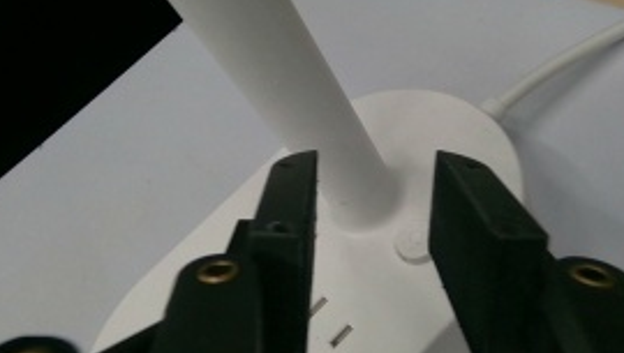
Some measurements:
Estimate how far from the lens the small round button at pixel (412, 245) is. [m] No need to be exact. I'd estimate 0.16 metres.
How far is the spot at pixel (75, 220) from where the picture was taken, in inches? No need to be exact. Roughly 12 inches.
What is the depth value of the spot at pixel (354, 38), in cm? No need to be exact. The spot at pixel (354, 38) sits about 28 centimetres away.
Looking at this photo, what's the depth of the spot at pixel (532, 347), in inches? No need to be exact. Close to 3 inches.
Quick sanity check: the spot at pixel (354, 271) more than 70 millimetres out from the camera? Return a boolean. True
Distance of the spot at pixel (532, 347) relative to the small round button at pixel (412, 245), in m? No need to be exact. It's about 0.08 metres.
